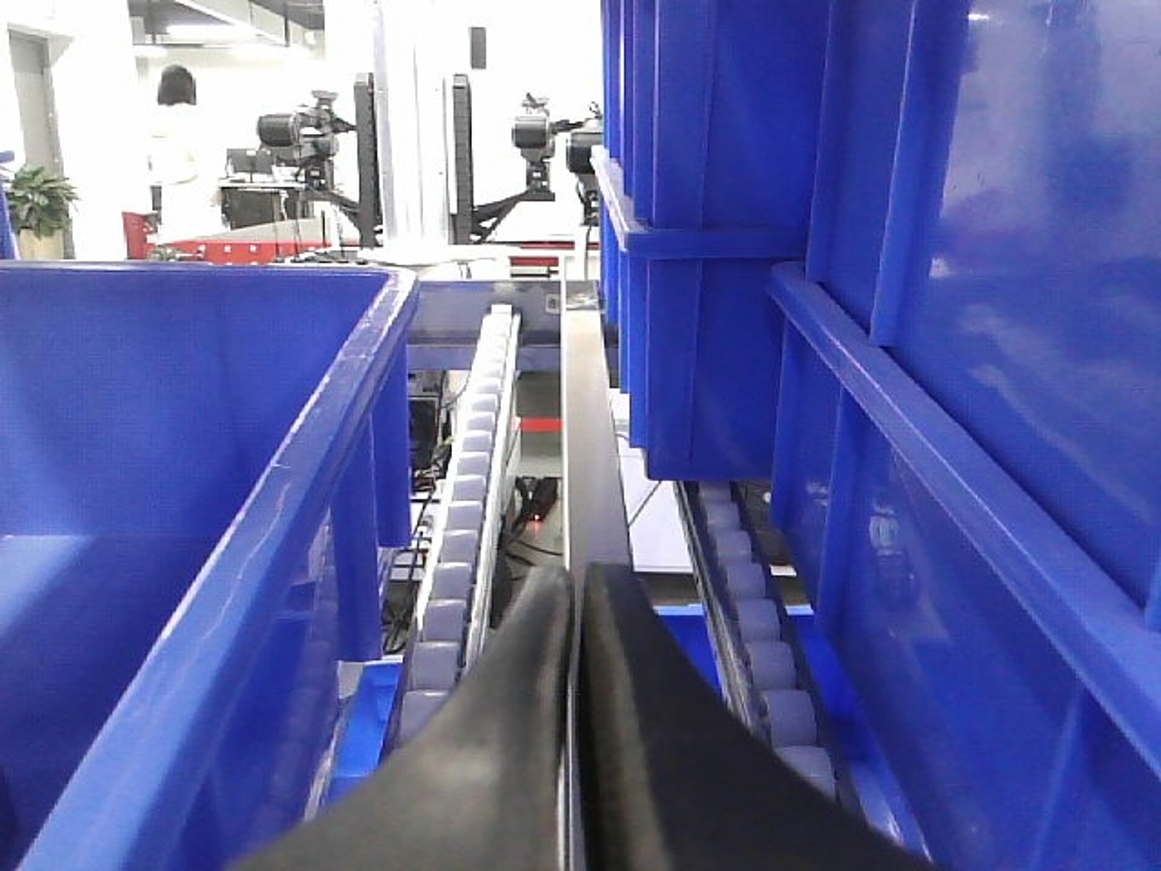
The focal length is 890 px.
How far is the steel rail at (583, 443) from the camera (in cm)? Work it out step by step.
Physical size: about 3.7 cm
Opposite edges: (563, 445), (616, 442)
Apparent size = sqrt((616 - 563)^2 + (445 - 442)^2) = 53 px
Depth = focal length * physical size / apparent size = 890 * 3.7 / 53 = 62.1 cm
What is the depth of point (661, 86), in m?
0.504
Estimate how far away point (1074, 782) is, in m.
0.237
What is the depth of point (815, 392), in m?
0.469
